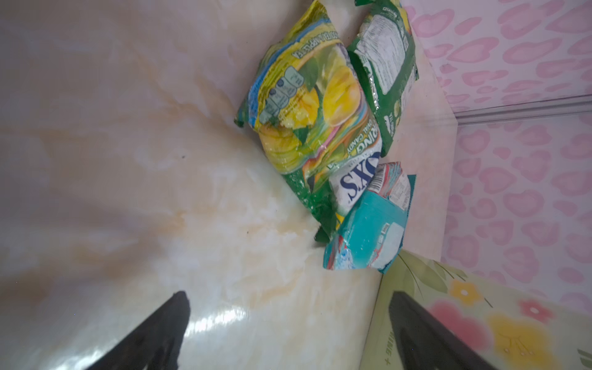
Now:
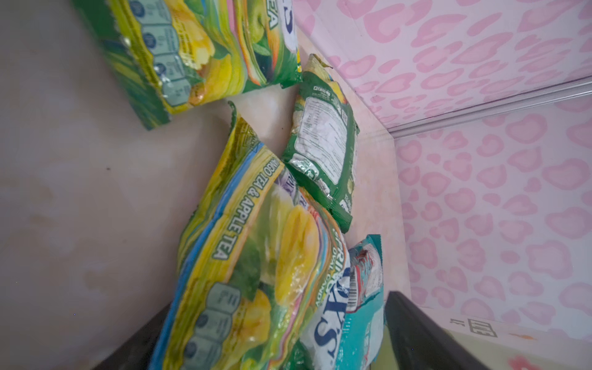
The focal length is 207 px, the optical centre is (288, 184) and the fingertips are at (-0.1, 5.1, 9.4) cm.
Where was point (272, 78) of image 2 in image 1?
out of view
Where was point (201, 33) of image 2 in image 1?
out of view
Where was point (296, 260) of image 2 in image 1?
[340, 98]
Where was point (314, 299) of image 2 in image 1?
[347, 144]
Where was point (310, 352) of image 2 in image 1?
[334, 189]
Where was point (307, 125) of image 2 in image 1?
[370, 34]
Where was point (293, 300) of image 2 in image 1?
[333, 125]
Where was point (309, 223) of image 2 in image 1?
[354, 85]
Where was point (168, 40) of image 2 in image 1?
out of view
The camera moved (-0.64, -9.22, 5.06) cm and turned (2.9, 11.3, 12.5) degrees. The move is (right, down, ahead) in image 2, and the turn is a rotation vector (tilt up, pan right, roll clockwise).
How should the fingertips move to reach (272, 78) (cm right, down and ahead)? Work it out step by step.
Same point in image 1: out of view, so can't triangulate
Depth by eye ≈ 14.3 cm
Right of the camera ≈ -1.1 cm
Down from the camera ≈ -6.9 cm
Offset = (right, down, depth) - fingertips = (-1.1, -6.9, 14.3) - (-0.1, 5.1, 9.4) = (-1.0, -12.0, 4.9) cm
Between the fingers? no
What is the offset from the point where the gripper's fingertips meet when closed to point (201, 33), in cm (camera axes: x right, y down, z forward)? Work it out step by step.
Same point in image 1: out of view, so can't triangulate
Depth by eye ≈ 9.0 cm
Right of the camera ≈ -3.7 cm
Down from the camera ≈ -6.1 cm
Offset = (right, down, depth) - fingertips = (-3.7, -6.1, 9.0) - (-0.1, 5.1, 9.4) = (-3.6, -11.2, -0.4) cm
Between the fingers? no
